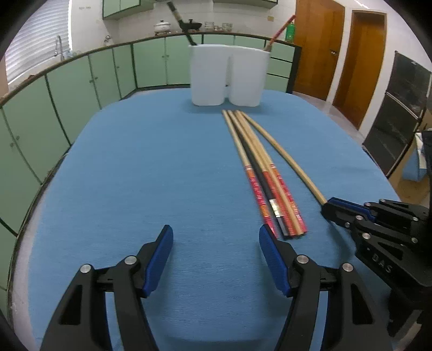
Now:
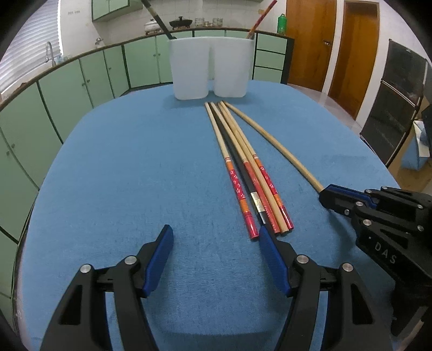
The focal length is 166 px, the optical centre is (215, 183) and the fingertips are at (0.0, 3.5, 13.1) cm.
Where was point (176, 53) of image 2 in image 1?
[197, 60]
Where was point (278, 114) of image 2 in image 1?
[289, 126]
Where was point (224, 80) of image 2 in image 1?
[241, 89]
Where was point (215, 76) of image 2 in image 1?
[231, 84]
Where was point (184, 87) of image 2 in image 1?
[202, 94]
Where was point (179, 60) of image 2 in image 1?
[199, 67]
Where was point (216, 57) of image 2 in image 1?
[235, 66]
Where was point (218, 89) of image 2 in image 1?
[233, 97]
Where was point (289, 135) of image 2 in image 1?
[300, 147]
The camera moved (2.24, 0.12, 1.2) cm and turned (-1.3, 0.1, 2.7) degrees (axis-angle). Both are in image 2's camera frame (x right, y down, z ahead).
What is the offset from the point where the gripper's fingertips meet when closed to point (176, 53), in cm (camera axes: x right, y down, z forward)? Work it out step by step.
In image 1: (197, 60)
Lens distortion: too large to triangulate
Depth ≈ 20.4 cm
Right of the camera ≈ -6.4 cm
Down from the camera ≈ -21.2 cm
Offset = (right, down, depth) − fingertips = (-6.4, -21.2, 20.4) − (0.0, 3.5, 13.1) = (-6.4, -24.7, 7.3) cm
Would closing now pinch that exact spot? no
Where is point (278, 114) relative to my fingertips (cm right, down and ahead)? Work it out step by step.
In image 1: (289, 126)
Lens distortion: too large to triangulate
Depth ≈ 25.3 cm
Right of the camera ≈ 10.8 cm
Down from the camera ≈ -11.9 cm
Offset = (right, down, depth) − fingertips = (10.8, -11.9, 25.3) − (0.0, 3.5, 13.1) = (10.8, -15.4, 12.2) cm
Would closing now pinch that exact spot? no
